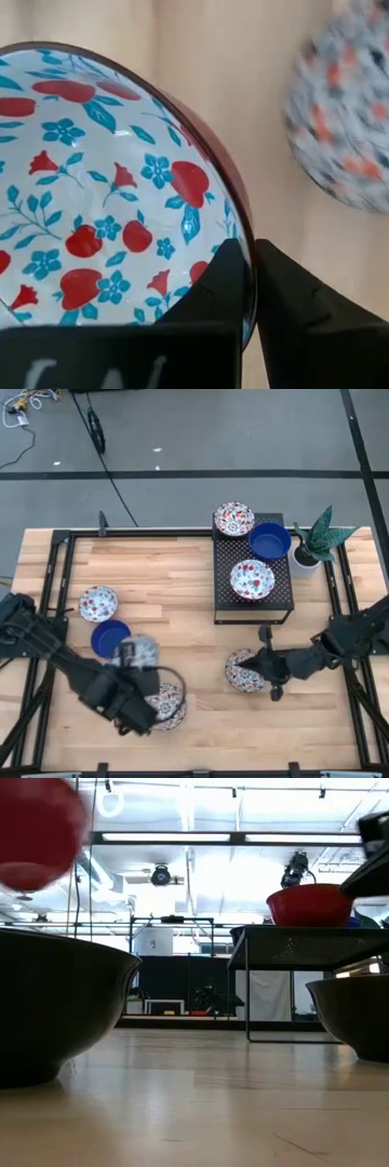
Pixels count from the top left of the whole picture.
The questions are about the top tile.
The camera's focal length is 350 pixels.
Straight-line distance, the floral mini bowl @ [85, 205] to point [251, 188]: fifteen centimetres.
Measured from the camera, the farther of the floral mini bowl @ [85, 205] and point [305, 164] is point [305, 164].
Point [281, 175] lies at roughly twenty-seven centimetres from the camera.
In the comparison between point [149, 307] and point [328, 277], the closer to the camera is point [149, 307].
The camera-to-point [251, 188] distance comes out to twenty-eight centimetres.
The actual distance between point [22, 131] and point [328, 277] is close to twenty-four centimetres.
